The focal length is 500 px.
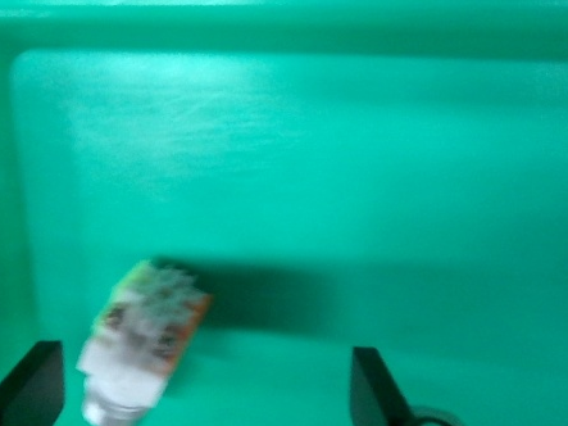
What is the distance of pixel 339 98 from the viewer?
164mm

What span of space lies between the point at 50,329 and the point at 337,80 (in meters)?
0.16

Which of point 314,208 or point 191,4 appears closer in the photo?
point 191,4

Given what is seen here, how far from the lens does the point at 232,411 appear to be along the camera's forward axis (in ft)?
0.70

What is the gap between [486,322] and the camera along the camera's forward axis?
184 millimetres

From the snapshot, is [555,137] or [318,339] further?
[318,339]

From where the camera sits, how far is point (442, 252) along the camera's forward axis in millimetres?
177

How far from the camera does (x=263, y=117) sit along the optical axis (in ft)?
0.56

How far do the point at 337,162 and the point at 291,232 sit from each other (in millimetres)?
31

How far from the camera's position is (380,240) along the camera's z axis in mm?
179

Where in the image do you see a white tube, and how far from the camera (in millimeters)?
(141, 338), 165 millimeters

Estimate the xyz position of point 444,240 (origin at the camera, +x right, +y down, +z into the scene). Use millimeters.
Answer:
(54, 9, 176)

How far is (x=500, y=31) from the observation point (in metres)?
0.14

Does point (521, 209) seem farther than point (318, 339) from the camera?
No

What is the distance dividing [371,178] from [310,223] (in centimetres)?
2.7

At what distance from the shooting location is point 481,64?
0.510 feet

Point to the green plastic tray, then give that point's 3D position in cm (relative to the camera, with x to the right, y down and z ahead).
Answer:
[363,145], at (2.6, -2.3, 16.8)

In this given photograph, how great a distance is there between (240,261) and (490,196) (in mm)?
90

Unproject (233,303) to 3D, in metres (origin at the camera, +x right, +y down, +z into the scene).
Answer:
(-0.020, 0.035, 0.195)
